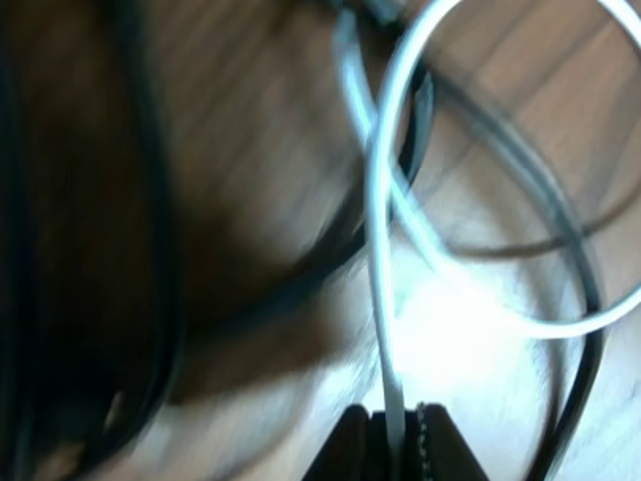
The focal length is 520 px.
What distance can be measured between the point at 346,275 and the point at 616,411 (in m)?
0.09

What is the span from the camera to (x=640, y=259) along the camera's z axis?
0.12 metres

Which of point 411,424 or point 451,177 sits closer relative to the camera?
point 411,424

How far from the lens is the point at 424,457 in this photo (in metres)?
0.07

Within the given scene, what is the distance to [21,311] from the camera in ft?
0.33

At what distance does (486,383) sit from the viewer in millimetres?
124

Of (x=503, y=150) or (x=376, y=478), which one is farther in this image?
(x=503, y=150)

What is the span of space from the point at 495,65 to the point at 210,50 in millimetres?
57

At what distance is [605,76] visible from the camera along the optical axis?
0.11m

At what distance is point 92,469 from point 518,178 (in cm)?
10.8

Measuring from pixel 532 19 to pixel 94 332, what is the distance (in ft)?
0.35

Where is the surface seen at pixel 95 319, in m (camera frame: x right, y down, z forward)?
(-0.041, 0.015, 0.102)

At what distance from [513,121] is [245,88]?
5.7cm

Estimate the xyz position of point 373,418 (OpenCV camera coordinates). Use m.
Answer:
(0.010, 0.031, 0.090)

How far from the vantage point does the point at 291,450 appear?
0.384 ft

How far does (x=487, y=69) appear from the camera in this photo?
4.11 inches

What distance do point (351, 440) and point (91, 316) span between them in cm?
5.5

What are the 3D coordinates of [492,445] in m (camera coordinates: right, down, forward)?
(0.045, 0.054, 0.129)

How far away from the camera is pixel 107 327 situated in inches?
4.05

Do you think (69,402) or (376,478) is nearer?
(376,478)

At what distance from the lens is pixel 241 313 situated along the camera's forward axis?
4.22 inches
